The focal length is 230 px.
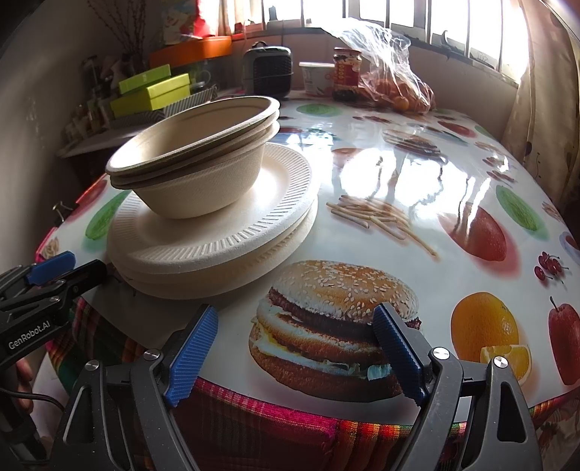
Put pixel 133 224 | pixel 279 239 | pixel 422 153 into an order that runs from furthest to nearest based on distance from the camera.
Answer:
pixel 422 153, pixel 133 224, pixel 279 239

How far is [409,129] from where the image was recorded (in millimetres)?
339

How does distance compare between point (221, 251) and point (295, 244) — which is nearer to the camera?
point (221, 251)

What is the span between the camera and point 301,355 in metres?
0.103

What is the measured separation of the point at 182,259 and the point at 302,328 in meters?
0.073

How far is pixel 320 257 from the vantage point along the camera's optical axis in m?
0.148

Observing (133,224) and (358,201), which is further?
(358,201)

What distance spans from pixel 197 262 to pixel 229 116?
13.9cm

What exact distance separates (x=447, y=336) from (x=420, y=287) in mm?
37

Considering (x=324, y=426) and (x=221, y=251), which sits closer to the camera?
(x=324, y=426)

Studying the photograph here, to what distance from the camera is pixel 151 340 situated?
109mm

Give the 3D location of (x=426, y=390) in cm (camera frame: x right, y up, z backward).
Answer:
(4.4, -4.9, -5.2)

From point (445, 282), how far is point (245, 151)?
0.486 ft

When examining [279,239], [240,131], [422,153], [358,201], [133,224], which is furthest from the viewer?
[422,153]

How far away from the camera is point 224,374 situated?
9.7 cm

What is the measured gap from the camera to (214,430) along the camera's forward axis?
0.256 ft

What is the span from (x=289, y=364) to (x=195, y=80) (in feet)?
2.666

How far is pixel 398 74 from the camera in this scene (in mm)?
411

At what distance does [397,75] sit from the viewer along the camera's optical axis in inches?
16.18

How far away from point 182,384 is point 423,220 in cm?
19.7

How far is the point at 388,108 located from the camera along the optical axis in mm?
442

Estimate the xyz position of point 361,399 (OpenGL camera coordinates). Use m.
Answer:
(0.033, -0.076, -0.084)

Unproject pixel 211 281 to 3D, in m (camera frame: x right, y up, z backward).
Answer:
(-0.041, -0.024, -0.115)
